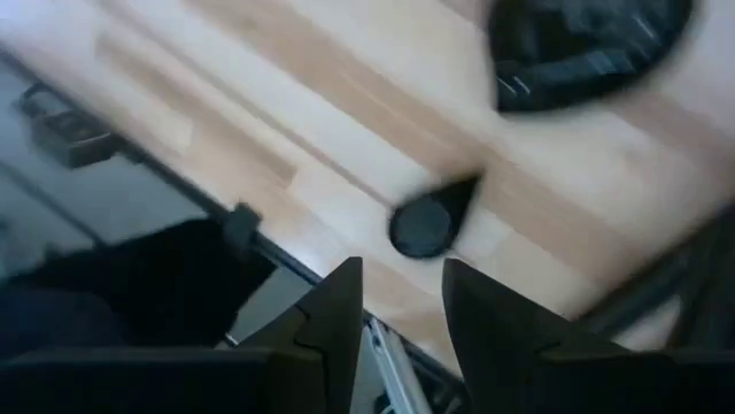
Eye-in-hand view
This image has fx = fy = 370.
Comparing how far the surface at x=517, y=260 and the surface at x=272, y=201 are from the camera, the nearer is the surface at x=517, y=260.
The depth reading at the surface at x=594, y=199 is 9.1 inches.
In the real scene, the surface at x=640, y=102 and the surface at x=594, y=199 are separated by 2.3 inches, point to point.
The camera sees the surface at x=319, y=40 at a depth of 10.1 inches.
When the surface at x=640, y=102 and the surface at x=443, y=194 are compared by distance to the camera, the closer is the surface at x=640, y=102.
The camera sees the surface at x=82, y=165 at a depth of 12.9 inches.
